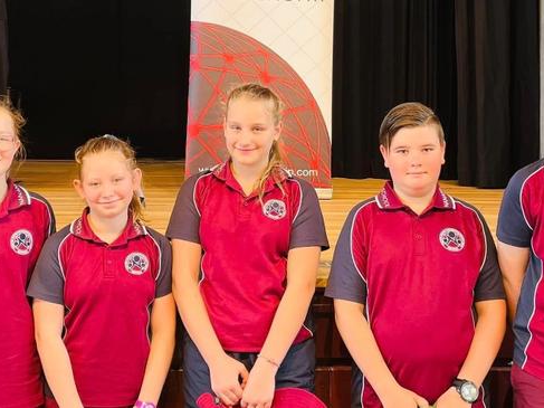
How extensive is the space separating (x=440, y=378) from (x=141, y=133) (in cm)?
415

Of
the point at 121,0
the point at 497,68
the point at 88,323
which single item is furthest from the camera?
the point at 121,0

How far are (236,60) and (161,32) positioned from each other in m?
2.51

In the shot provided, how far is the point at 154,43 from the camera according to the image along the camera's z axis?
5704 millimetres

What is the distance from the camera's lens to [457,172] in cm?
456

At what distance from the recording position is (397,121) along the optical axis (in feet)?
6.20

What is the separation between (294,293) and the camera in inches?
74.0

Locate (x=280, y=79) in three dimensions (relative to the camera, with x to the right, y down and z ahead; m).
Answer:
(0.04, -0.51, 3.37)

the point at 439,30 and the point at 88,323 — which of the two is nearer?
the point at 88,323

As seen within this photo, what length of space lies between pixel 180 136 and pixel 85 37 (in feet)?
3.07

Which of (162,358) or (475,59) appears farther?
(475,59)

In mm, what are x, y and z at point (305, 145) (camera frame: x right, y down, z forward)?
(139, -241, 3408)

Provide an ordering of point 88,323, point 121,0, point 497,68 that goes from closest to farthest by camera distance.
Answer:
1. point 88,323
2. point 497,68
3. point 121,0

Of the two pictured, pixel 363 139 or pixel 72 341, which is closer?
pixel 72 341

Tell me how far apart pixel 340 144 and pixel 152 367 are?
2.90 m

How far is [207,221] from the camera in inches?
76.7

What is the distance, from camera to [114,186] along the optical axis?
1858mm

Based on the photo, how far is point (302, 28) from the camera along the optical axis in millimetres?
3362

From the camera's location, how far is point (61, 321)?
186 cm

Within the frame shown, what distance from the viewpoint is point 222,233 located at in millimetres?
1929

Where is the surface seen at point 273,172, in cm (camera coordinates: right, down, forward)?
(0, -8, 199)

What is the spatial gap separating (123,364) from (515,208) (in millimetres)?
954

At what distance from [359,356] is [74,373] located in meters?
0.64
